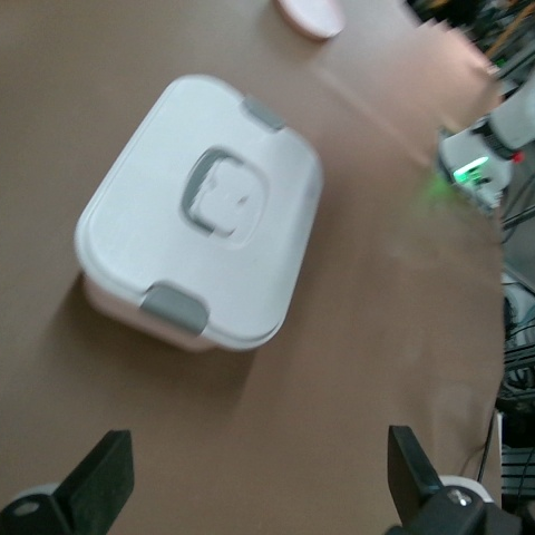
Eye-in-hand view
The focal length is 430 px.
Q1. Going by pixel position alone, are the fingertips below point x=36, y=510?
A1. No.

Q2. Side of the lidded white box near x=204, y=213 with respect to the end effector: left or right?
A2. left

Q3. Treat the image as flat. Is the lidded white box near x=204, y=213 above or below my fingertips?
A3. In the image, the lidded white box near x=204, y=213 is above the fingertips.

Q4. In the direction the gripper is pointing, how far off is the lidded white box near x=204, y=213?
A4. I'd say 33.3 cm.

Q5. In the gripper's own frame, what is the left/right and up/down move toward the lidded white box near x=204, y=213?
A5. Go 8.6 cm left and 10.0 cm up.

